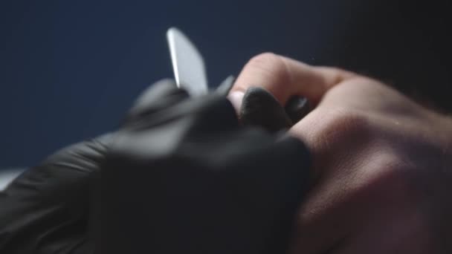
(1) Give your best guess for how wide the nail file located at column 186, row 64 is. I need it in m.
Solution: Approximately 0.016 metres.
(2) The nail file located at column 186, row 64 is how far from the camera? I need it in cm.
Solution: Looks like 29.4 centimetres.
